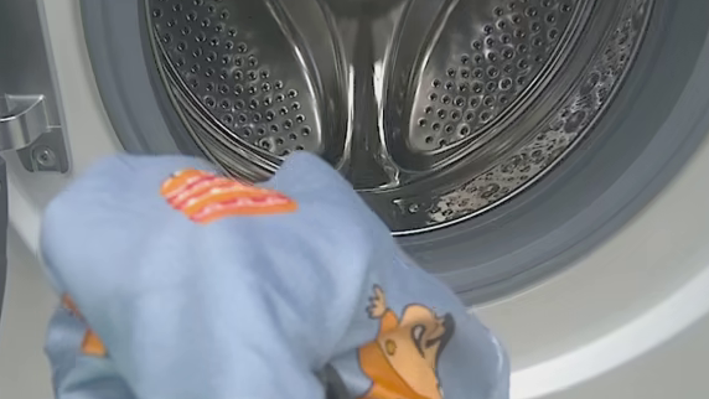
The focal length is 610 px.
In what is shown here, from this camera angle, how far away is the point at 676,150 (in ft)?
1.19

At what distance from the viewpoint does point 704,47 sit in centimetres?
34.2

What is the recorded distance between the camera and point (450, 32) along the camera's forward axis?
26.10 inches

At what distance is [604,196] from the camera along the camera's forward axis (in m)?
0.38

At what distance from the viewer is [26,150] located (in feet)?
1.06

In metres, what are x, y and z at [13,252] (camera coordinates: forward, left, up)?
(0.332, 0.199, -0.028)

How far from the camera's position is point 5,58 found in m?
0.30

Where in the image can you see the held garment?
(223, 304)

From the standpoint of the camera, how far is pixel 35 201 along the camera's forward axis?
0.34 m

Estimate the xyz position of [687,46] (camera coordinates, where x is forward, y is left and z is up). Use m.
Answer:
(0.343, -0.167, 0.076)

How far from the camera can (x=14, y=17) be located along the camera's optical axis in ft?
0.98
